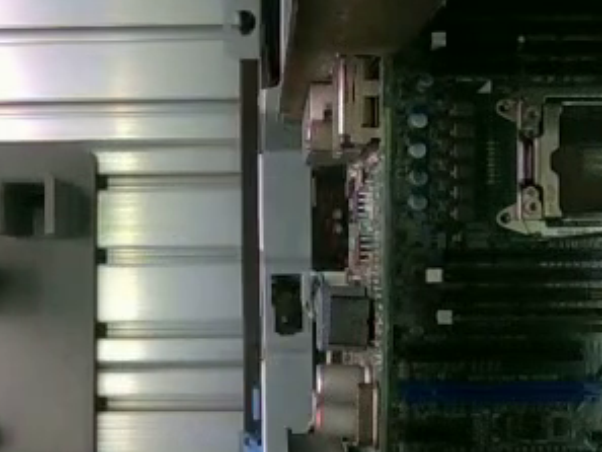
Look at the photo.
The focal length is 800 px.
Prompt: If I'm looking through this camera, how far away is the spot at pixel x=568, y=341?
Response: Approximately 0.40 meters.

Prompt: Please tell me the depth of the spot at pixel x=181, y=209 as seen from the camera.
Response: Somewhere near 0.43 meters.

Prompt: From this vantage point, how far off is the spot at pixel x=538, y=246?
Response: Looks like 0.41 meters.

Prompt: please estimate depth for the spot at pixel x=126, y=286
Response: 0.43 meters from the camera.

